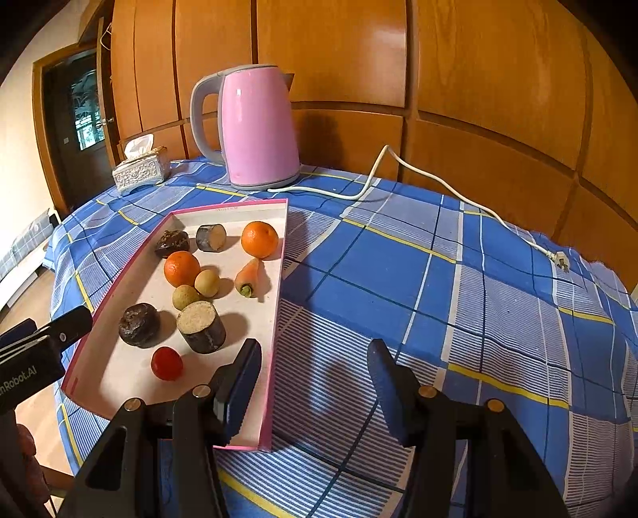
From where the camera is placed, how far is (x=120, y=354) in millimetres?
169

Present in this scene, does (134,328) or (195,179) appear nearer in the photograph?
(134,328)

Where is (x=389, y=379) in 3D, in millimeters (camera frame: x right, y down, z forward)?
(29, 39, 85)

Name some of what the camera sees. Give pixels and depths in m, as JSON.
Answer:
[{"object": "red tomato", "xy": [166, 363], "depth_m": 0.147}]

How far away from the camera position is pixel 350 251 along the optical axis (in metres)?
0.285

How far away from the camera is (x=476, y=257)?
0.924ft

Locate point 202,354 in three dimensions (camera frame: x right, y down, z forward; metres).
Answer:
(-0.090, 0.062, 0.177)

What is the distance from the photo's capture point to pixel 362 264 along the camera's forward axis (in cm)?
26.8

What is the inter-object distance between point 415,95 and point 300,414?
53.1cm

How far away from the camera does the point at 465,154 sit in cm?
36.5

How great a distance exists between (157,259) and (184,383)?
7.57 inches

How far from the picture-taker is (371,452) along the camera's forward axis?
4.90 inches

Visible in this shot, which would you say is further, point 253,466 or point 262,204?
point 262,204

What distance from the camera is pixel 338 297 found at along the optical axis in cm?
23.1

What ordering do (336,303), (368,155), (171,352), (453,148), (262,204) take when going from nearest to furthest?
(171,352)
(336,303)
(262,204)
(453,148)
(368,155)

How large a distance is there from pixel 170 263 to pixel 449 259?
0.324m

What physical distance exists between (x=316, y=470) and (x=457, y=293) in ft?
0.729

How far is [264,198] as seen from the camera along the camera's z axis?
0.393m
